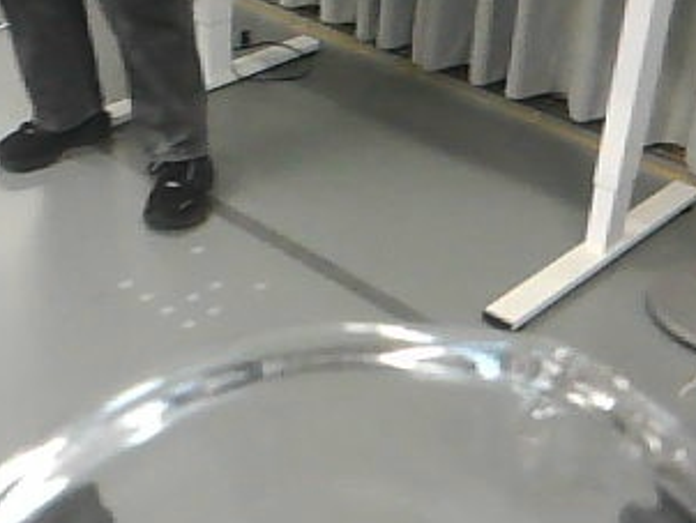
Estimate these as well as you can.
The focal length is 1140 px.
Q: Estimate how far point (160, 1) lies from point (542, 213) in the physical scene. Give it in m.
A: 0.81 m
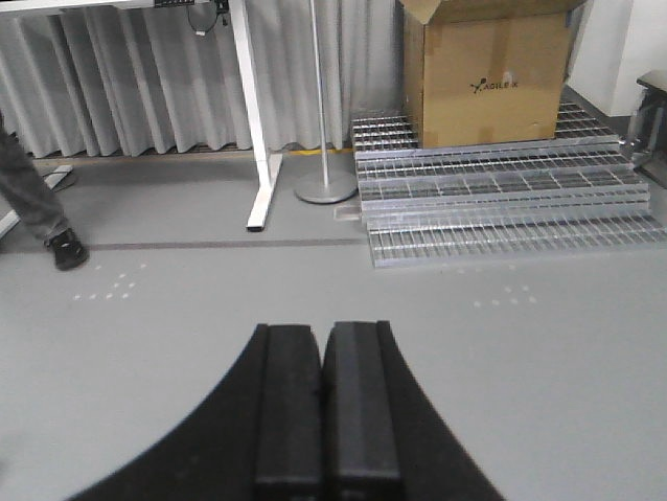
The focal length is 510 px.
Q: Estimate how far point (74, 90) lies from point (441, 257) in the physical scene. Give it in m.
A: 1.83 m
